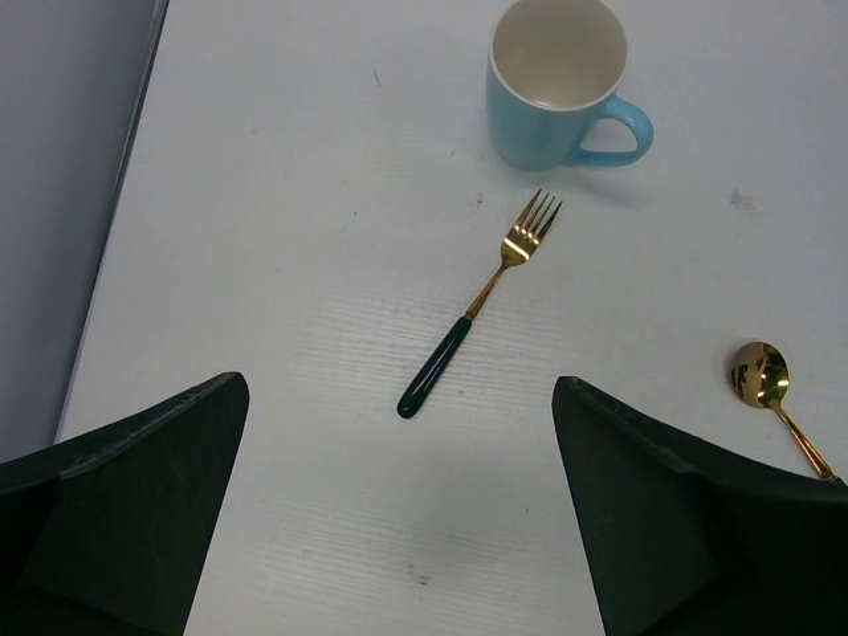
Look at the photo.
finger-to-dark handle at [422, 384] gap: 0.215 m
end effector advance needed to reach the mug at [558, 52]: 0.269 m
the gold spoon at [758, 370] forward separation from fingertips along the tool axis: 0.114 m
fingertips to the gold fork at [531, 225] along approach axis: 0.219 m
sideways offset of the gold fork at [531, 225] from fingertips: 0.088 m right
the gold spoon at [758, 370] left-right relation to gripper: right
